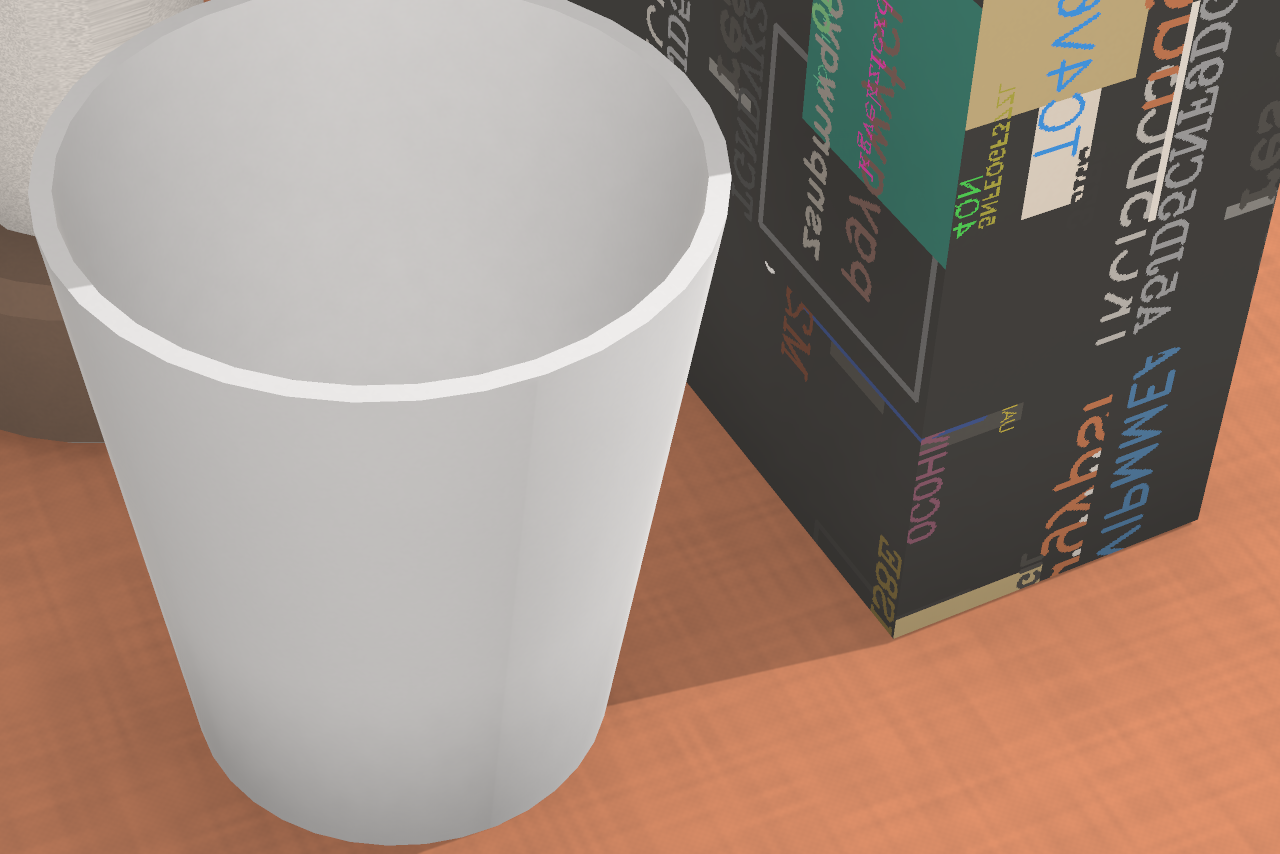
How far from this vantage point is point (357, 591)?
1.167 feet

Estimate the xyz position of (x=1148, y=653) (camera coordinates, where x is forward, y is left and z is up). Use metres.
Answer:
(0.439, -0.081, -0.036)

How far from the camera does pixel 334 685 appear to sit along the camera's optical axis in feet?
1.225

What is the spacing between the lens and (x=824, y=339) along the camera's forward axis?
427mm

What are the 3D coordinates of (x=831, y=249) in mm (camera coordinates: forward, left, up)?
(415, -29, 27)

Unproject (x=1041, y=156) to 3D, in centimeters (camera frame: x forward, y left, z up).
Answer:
(38.0, -5.6, 3.8)

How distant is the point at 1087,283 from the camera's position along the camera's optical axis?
40.4cm

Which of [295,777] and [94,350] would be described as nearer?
[94,350]

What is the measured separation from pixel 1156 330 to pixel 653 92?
0.093 m

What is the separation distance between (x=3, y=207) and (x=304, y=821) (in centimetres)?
11.7

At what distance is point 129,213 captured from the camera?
383 mm

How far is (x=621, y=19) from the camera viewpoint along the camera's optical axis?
18.04 inches

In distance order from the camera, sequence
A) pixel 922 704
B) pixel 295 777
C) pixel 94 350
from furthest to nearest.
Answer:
pixel 922 704, pixel 295 777, pixel 94 350

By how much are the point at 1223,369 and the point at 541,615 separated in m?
0.129

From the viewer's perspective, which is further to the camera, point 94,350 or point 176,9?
point 176,9

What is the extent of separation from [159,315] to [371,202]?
37 mm

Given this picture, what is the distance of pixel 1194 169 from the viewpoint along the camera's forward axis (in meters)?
0.399

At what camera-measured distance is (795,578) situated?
1.470 ft

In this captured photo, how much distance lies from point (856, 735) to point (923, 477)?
0.042 metres

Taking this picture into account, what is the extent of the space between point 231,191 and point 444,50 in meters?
0.037

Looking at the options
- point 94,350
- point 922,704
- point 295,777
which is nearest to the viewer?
point 94,350

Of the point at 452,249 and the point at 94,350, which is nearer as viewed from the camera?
the point at 94,350

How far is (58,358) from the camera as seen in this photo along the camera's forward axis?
0.447 metres
